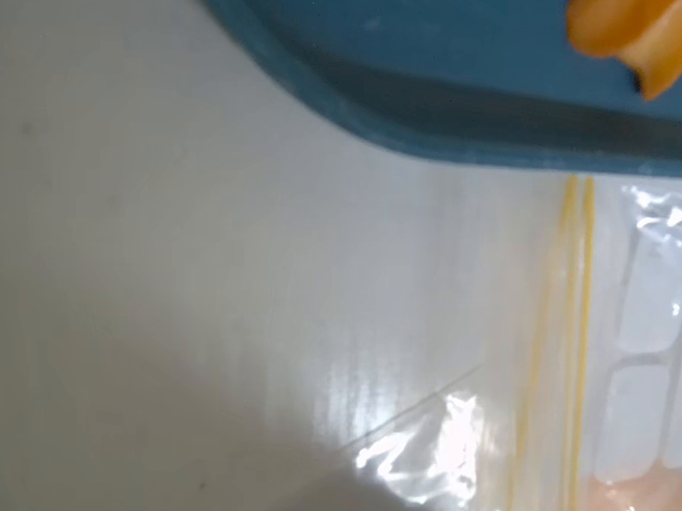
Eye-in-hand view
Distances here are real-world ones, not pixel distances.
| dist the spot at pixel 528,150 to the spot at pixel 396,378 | 4 cm |
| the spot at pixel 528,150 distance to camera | 7 cm |
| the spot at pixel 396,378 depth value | 8 cm |
